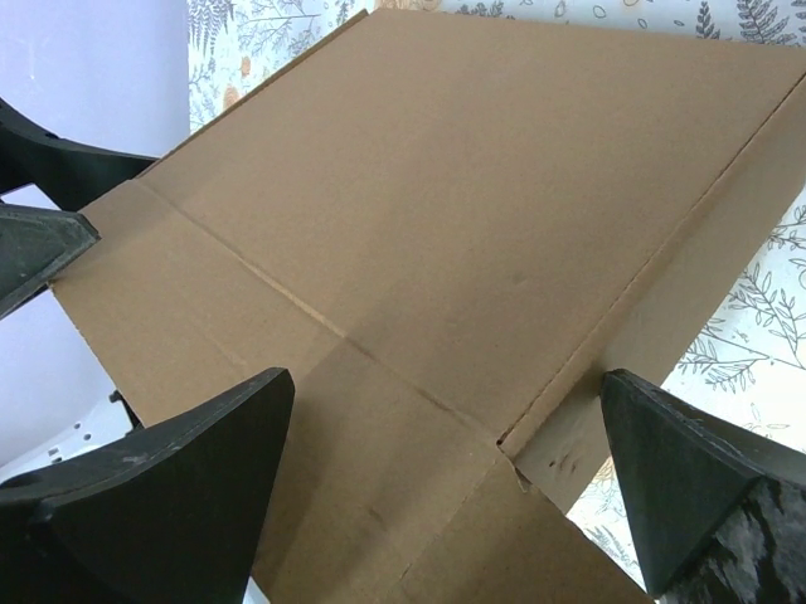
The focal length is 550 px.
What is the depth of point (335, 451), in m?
0.140
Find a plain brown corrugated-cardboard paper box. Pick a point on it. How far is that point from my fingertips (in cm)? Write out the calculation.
Where the fingertips would meet: at (445, 375), depth ≈ 14.9 cm
Plain brown corrugated-cardboard paper box: at (504, 251), depth ≈ 16.6 cm
Forward = object depth - fingertip depth = 16.6 - 14.9 = 1.7 cm
Right of the fingertips ≈ 1.8 cm
Down from the fingertips ≈ -3.6 cm
Total distance = √(forward² + right² + down²) = √(1.7² + 1.8² + (-3.6)²) = 4.4 cm
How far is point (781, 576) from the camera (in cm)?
6.8
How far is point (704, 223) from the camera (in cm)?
15.9
